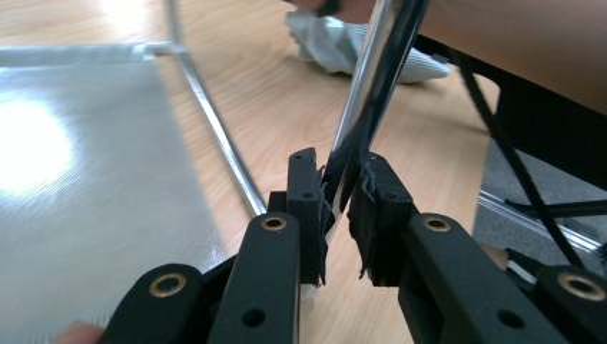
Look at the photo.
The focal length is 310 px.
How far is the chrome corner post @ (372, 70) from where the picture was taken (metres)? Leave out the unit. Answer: 0.073
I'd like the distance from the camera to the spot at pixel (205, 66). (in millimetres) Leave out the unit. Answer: 291
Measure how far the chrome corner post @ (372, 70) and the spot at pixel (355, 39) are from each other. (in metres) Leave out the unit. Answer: 0.259
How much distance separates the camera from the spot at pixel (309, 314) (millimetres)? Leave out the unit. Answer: 144
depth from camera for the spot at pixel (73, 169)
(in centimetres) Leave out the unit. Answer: 17.9
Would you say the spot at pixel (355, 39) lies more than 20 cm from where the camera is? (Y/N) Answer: Y
